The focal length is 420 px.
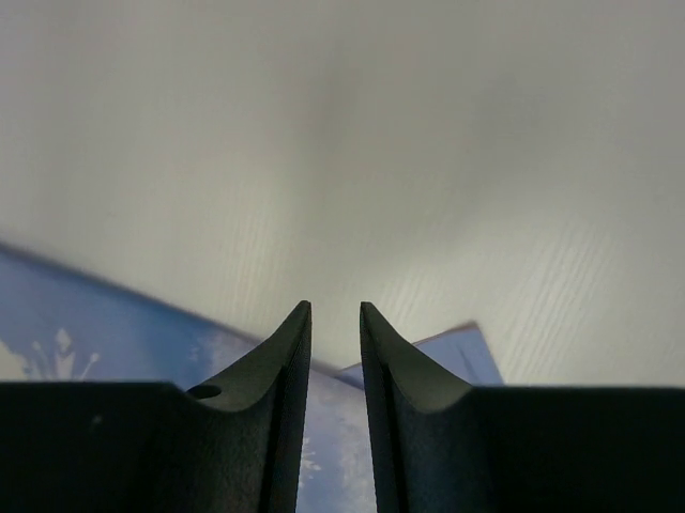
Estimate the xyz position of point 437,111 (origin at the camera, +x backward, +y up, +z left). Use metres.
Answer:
(-0.237, 0.083, -0.053)

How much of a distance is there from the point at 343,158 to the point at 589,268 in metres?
0.16

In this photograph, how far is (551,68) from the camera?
221 mm

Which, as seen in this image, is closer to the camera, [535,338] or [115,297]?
[535,338]

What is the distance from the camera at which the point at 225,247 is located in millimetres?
285

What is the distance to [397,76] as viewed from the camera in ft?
0.77

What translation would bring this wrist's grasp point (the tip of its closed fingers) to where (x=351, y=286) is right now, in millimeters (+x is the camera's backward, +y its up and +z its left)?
(-127, 0, -9)

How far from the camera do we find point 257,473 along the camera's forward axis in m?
0.06

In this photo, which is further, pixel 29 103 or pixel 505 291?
pixel 29 103

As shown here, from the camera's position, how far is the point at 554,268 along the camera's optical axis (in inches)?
9.84

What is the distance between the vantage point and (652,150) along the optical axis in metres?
0.22

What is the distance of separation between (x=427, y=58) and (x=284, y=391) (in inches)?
8.41

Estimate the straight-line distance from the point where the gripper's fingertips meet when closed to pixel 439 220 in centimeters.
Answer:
12.8

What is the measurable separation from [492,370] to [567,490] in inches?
10.35

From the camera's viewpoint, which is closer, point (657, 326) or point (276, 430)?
point (276, 430)

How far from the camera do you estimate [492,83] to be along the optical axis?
8.97 inches

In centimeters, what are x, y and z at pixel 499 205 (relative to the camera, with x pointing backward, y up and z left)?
(-24.5, 3.1, -9.1)

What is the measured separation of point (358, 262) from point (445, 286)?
57 millimetres

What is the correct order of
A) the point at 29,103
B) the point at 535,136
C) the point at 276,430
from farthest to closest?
the point at 29,103
the point at 535,136
the point at 276,430

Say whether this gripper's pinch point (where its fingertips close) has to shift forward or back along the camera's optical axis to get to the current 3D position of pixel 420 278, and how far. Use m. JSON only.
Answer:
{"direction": "forward", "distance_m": 0.117}

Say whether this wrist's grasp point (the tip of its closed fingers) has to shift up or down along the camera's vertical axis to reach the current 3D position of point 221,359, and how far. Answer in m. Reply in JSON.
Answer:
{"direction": "down", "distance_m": 0.054}

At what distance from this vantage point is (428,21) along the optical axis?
0.23m

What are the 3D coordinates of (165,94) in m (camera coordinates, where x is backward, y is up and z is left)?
(-0.262, 0.103, 0.112)

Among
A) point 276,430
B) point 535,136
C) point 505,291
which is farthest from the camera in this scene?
point 505,291

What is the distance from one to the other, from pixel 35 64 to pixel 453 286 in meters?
0.31

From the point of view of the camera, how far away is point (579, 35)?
21.5 cm

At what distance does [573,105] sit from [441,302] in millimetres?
134
